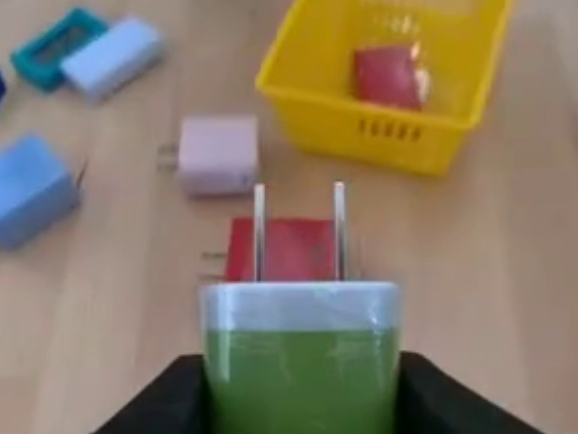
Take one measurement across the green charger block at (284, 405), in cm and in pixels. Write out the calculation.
Actual size ≈ 2.5 cm
Opposite edges: (210, 405), (393, 405)
Apparent size = 393 - 210 = 183 px
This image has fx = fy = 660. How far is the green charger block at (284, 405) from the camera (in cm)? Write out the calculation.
Distance from the camera = focal length * actual size / apparent size = 660 * 2.5 / 183 = 9.0 cm
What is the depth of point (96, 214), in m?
0.380
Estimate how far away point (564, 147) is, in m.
0.363
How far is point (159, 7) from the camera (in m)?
0.467
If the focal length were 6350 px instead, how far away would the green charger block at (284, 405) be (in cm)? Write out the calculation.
Distance from the camera = focal length * actual size / apparent size = 6350 * 2.5 / 183 = 86.7 cm
